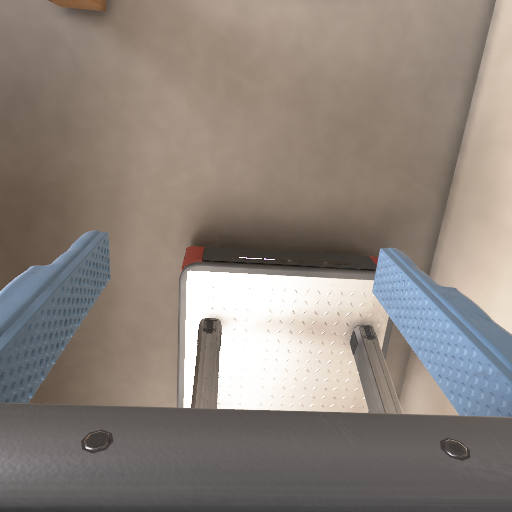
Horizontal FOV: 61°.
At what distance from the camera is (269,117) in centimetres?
106.6

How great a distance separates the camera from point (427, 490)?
0.064 meters

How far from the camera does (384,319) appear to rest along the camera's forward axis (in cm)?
107.1

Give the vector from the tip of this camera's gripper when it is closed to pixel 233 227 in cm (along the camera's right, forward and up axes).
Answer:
(-5.6, 95.5, 8.1)

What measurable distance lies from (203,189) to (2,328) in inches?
40.48

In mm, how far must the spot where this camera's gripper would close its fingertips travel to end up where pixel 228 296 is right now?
824

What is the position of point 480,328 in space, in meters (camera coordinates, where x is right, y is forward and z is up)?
(0.071, 0.136, -0.023)

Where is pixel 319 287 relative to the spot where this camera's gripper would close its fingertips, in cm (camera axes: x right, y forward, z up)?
(15.7, 82.1, -7.2)

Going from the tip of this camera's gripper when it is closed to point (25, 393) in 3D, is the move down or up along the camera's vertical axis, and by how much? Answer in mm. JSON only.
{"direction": "down", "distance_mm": 35}

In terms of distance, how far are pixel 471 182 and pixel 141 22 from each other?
2.849 feet

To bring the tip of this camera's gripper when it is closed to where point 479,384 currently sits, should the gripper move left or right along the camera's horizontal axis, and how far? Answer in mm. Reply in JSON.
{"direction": "right", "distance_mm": 69}

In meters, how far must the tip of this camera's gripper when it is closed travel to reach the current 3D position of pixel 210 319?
0.839

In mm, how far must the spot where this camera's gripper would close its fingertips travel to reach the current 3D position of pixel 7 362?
117

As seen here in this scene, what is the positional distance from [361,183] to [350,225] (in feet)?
0.385

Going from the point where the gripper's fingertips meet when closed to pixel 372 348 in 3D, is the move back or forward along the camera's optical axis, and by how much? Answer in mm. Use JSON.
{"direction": "forward", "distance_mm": 792}

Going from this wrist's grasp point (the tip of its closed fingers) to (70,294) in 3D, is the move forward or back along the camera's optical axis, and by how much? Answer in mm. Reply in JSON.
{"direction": "back", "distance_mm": 55}

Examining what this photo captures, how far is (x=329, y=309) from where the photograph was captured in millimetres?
1052

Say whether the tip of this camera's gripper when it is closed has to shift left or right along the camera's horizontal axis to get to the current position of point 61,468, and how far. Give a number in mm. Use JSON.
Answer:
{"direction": "left", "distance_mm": 23}

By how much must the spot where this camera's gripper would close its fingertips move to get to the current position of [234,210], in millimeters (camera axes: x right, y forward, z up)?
(-52, 938, 125)

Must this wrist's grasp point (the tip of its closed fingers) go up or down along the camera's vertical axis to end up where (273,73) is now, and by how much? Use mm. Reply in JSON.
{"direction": "up", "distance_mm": 441}
